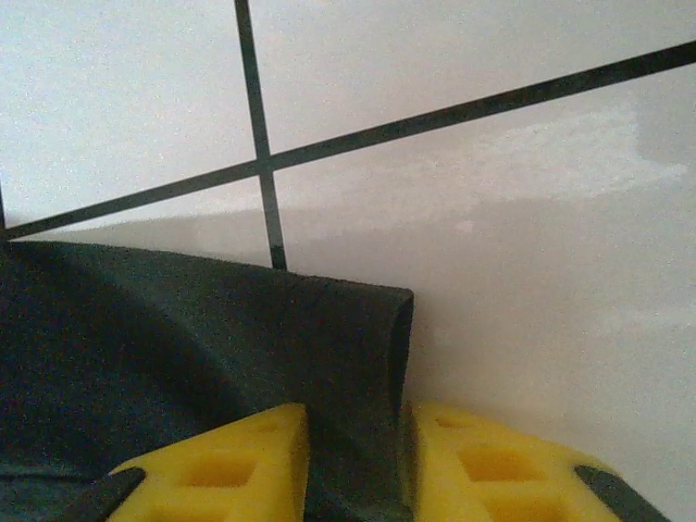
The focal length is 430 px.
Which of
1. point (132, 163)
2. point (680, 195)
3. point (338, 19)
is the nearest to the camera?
point (680, 195)

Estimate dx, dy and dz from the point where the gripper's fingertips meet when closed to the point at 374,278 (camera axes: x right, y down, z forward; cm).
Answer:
(0.4, -3.1, 0.4)

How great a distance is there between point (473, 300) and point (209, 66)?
0.089m

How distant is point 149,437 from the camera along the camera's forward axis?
0.382 feet

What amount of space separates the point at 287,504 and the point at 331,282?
0.043 m

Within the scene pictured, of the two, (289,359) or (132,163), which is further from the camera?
(132,163)

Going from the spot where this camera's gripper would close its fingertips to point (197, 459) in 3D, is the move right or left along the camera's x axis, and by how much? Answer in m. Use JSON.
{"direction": "left", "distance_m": 0.026}

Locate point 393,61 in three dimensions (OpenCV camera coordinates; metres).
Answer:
(0.010, -0.045, 0.095)

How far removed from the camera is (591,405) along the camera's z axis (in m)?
0.083

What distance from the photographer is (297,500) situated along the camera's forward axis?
0.080 meters

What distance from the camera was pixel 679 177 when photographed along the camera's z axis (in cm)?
7.8

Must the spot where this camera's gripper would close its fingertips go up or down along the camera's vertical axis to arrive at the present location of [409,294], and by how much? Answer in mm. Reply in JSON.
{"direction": "up", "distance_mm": 28}

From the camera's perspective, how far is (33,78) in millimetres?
133

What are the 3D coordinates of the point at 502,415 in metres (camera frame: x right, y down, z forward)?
(0.032, 0.031, 0.089)

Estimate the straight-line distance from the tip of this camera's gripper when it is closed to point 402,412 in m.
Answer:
0.011

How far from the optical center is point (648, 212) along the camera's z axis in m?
0.079

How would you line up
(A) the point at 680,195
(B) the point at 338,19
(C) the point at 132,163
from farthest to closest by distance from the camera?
(C) the point at 132,163 > (B) the point at 338,19 > (A) the point at 680,195

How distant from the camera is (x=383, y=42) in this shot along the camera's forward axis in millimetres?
96

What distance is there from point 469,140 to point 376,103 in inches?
0.89

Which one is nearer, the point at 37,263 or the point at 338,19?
the point at 338,19

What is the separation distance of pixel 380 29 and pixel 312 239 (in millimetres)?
50

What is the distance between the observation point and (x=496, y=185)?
0.088 metres

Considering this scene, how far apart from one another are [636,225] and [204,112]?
10.3 cm

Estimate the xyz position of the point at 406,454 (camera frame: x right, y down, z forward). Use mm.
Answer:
(13, 42, 95)

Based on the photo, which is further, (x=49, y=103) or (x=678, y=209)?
(x=49, y=103)

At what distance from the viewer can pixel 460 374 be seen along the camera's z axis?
9.2cm

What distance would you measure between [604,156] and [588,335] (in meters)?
0.035
